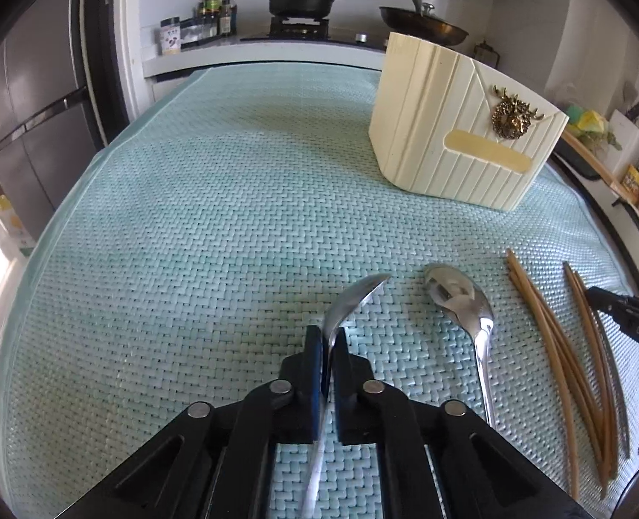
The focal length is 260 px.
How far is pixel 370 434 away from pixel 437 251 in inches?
5.55

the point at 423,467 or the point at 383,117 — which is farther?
the point at 383,117

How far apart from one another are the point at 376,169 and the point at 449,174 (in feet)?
0.220

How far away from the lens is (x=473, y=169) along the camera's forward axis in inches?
7.14

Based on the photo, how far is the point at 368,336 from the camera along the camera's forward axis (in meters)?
0.129

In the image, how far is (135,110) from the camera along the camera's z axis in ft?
1.556

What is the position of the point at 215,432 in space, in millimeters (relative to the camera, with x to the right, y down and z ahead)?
(-31, 50, 61)

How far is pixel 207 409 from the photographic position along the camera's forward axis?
0.064 meters

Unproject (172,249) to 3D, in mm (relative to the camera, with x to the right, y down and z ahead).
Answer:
(-94, -7, 151)

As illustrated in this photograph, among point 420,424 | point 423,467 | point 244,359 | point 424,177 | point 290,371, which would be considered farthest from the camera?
point 424,177

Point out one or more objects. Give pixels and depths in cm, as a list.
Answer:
- blue mat (197, 242): 15.7 cm
- spoon (355, 297): 12.4 cm

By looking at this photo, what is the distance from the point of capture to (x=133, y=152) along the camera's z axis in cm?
22.2

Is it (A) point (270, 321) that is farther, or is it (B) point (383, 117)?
(B) point (383, 117)

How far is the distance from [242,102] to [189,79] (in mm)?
266

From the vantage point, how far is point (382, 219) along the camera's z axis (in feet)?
0.606

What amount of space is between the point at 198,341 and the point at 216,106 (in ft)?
1.061

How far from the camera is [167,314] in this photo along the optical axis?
12.4cm

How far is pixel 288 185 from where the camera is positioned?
0.650 feet
